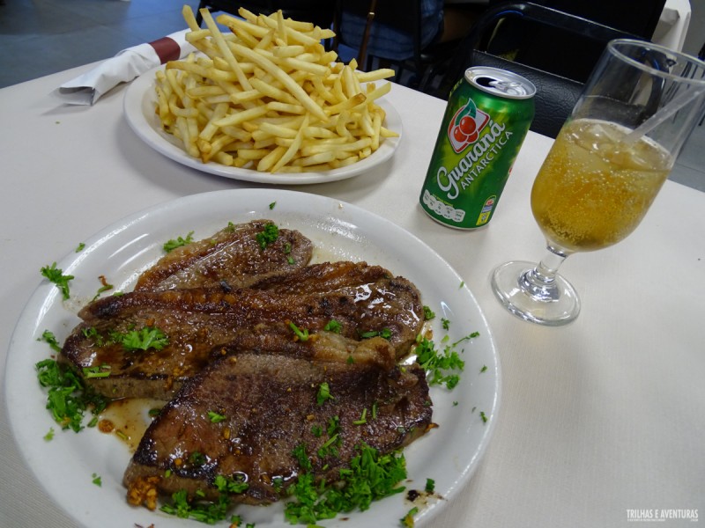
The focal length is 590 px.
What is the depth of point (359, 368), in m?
0.339
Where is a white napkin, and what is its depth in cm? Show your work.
Pixel: (125, 68)
Opposite edges: (62, 98), (185, 40)
Apparent span = √((185 - 62)² + (98 - 40)²) = 136 px
True span ≈ 13.0 cm
Depth = focal length · true span / apparent span = 590 · 13.0 / 136 = 56.4 cm
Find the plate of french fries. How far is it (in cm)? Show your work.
Pixel: (264, 103)
Opposite edges: (129, 87), (399, 121)
Apparent span = √((399 - 129)² + (121 - 87)²) = 272 px
True span ≈ 22.7 cm
Depth = focal length · true span / apparent span = 590 · 22.7 / 272 = 49.2 cm
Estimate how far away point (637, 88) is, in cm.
35.9
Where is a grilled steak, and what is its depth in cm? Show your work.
Pixel: (222, 325)
Opposite edges: (63, 351), (418, 301)
Apparent span = √((418 - 63)² + (351 - 301)²) = 359 px
True span ≈ 21.6 cm
Depth = focal length · true span / apparent span = 590 · 21.6 / 359 = 35.5 cm
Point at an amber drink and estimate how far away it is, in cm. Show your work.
Pixel: (597, 186)
Opposite edges: (544, 231), (649, 140)
Apparent span = √((649 - 544)² + (231 - 140)²) = 139 px
True span ≈ 9.0 cm
Depth = focal length · true span / apparent span = 590 · 9.0 / 139 = 38.2 cm
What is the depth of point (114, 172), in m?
0.480
